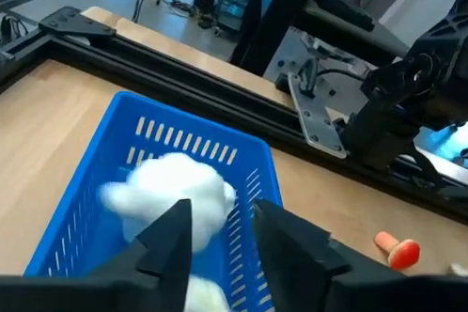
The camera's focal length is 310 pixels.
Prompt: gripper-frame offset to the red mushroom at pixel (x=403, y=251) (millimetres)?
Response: Right 165 mm; down 100 mm; forward 119 mm

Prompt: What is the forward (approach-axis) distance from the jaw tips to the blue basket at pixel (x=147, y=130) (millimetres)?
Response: 111 mm

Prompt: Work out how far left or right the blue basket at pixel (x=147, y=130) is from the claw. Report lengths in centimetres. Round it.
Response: Left 4 cm

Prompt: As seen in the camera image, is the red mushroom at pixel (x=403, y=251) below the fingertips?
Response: Yes

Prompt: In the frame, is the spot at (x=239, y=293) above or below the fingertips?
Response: Below

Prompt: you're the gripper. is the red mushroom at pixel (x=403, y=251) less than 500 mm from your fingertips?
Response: Yes

